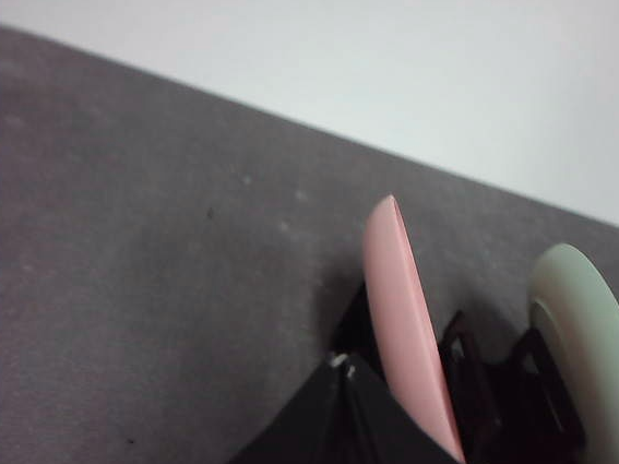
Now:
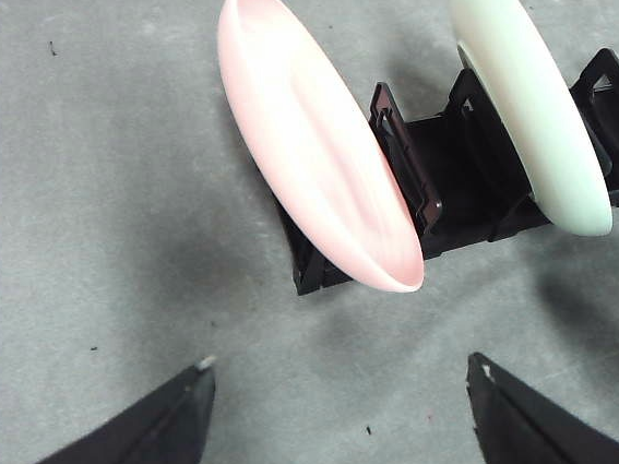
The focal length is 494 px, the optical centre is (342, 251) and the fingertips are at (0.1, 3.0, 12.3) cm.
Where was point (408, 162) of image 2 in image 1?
[473, 380]
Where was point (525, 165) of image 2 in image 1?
[586, 423]
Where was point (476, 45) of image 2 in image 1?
[558, 308]
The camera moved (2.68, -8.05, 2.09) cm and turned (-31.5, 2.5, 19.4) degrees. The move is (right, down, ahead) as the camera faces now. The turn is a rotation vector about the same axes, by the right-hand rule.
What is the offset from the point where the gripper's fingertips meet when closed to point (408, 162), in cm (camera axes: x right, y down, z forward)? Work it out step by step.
Match in image 1: (473, 380)
Lens distortion: small
With the camera's turn undone = (473, 380) rotated by (31.5, -2.5, -19.4) degrees = (443, 57)
Shift in y = 57 − 162 = -105 px
Pixels from centre = 57 − 251 = -194 px
Depth = (focal length × move down − pixels from centre × move ahead) ÷ shift = (494 × (-8.05) − (-194) × 2.09) ÷ (-105) = (-3976.7 − (-405.46)) ÷ (-105) = -3571.24 ÷ (-105) = 34.0 cm
Right of the camera = (x − centre x) × depth ÷ focal length = (408 − 342) × 34.0 ÷ 494 = 4.5 cm
Down from the camera = (y − centre y) × depth ÷ focal length = (162 − 251) × 34.0 ÷ 494 = -6.1 cm
From the fingertips = (right, down, depth) − fingertips = (4.5, -6.1, 34.0) − (0.1, 3.0, 12.3) = (4.4, -9.1, 21.7) cm
Between the fingers? no
